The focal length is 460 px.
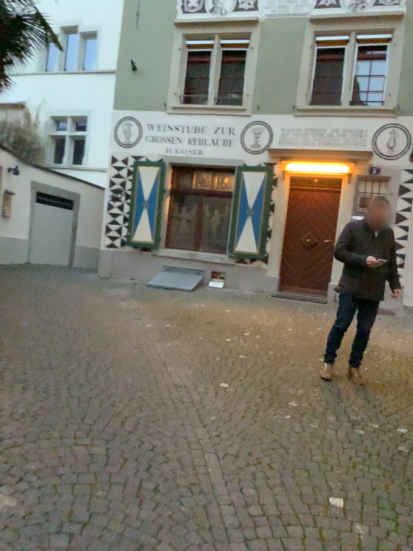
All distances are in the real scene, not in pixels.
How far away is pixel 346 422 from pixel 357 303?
122cm

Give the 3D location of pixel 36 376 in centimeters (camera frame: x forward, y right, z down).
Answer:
(353, -129, 82)

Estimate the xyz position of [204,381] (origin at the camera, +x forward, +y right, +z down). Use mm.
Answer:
(4035, -12, 975)

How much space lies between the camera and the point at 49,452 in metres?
2.47

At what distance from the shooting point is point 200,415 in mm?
3309

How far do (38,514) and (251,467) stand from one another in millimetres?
1194

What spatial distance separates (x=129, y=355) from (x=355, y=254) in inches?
92.5

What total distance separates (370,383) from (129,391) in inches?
90.8

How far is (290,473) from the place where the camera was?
261 centimetres

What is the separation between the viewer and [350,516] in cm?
225

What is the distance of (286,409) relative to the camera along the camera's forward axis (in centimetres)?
354

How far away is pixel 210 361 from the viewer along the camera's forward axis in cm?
459

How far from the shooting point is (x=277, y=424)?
3262 mm

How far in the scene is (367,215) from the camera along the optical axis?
4273 mm

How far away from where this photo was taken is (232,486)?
243cm

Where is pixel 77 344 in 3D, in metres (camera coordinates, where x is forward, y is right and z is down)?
(4.54, -1.26, 0.74)

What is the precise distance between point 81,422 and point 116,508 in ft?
2.95
